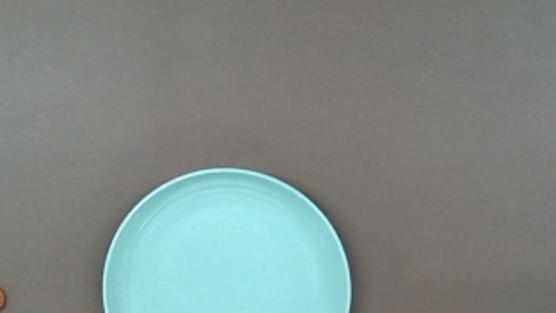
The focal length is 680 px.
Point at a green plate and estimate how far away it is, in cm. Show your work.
Position in the image: (226, 271)
Edges: (104, 290), (350, 290)
Size in pixels = 350 - 104 = 246 px
Actual size ≈ 19.8 cm
Depth = focal length * actual size / size in pixels = 680 * 19.8 / 246 = 54.7 cm
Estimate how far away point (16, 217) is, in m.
0.56
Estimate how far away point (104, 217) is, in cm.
56.2
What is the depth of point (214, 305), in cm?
56.4
